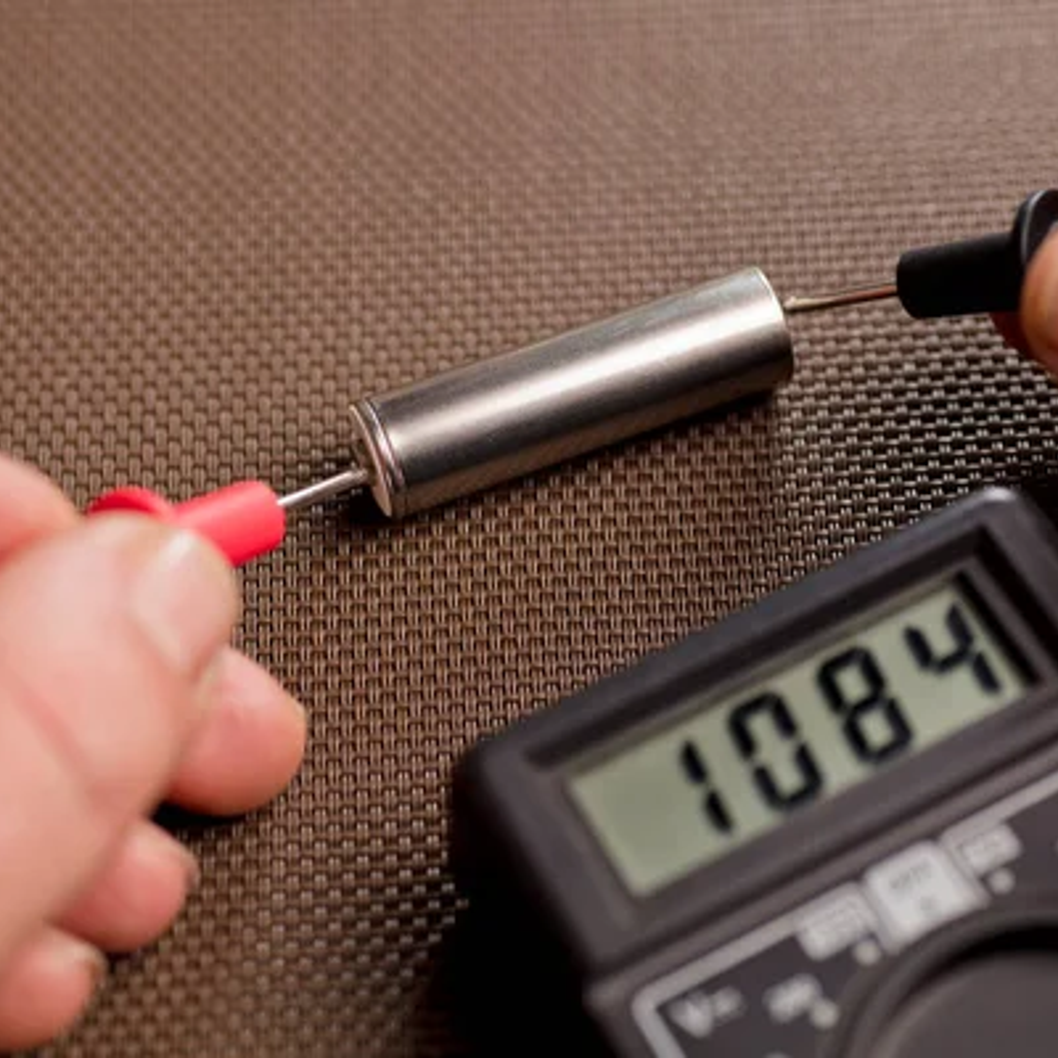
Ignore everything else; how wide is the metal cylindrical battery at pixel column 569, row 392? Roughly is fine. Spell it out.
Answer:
thirteen millimetres
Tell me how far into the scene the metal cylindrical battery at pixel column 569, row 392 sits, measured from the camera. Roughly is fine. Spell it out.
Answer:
two hundred ninety-nine millimetres
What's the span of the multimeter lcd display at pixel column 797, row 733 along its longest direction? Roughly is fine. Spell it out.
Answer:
forty-four millimetres
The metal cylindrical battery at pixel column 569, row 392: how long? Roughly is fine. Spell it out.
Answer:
fifty-one millimetres
